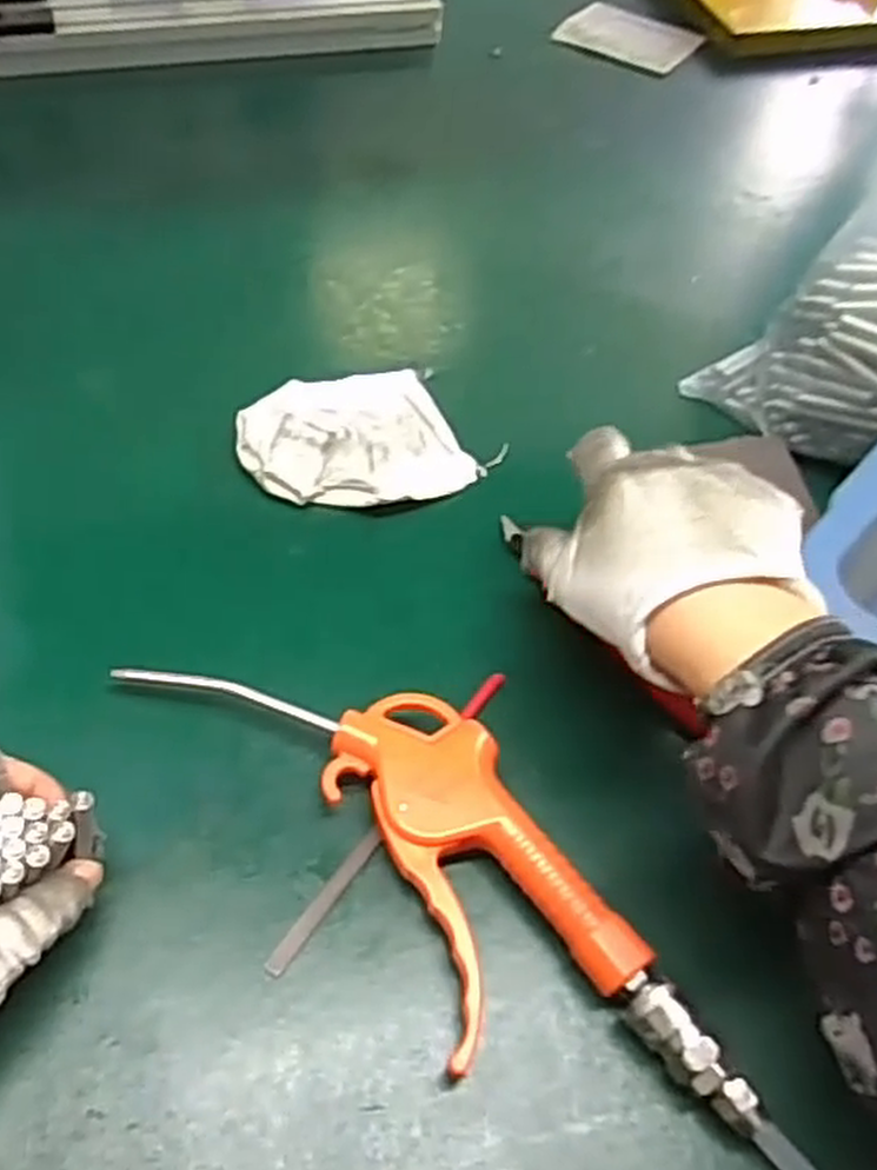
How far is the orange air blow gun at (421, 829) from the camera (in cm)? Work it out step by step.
Opposite edges: (112, 671), (754, 1125)
Actual span ≈ 30.5 cm
Apparent span = √((754 − 112)² + (1125 − 671)²) = 786 px
Focal length ≈ 940 px
Depth = focal length × actual span ÷ apparent span = 940 × 30.5 ÷ 786 = 36.5 cm
